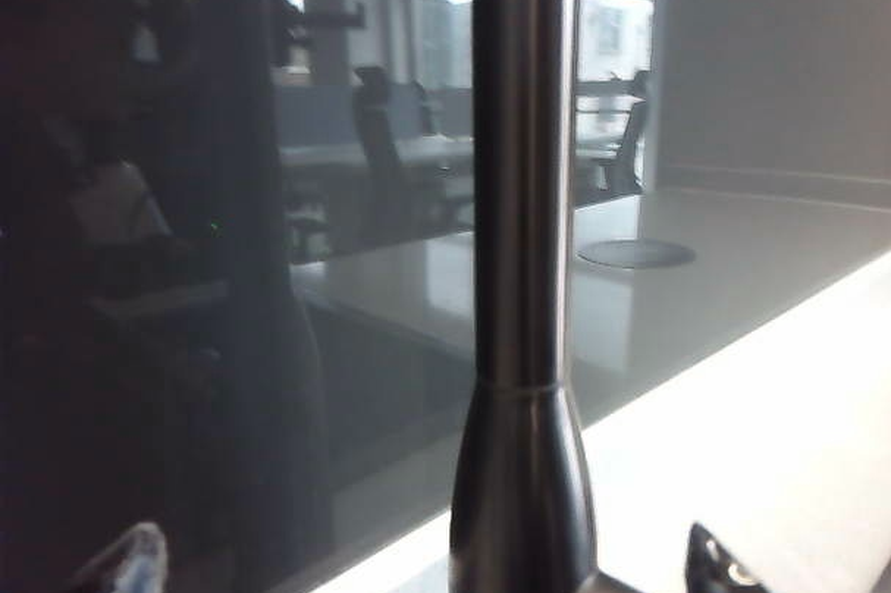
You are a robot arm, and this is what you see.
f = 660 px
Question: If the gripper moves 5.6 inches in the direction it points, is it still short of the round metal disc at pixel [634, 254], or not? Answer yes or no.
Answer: yes

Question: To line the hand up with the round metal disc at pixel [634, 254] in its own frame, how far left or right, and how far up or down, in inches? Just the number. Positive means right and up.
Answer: [+3.4, -3.0]

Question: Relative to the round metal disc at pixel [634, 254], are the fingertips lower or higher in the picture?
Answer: lower

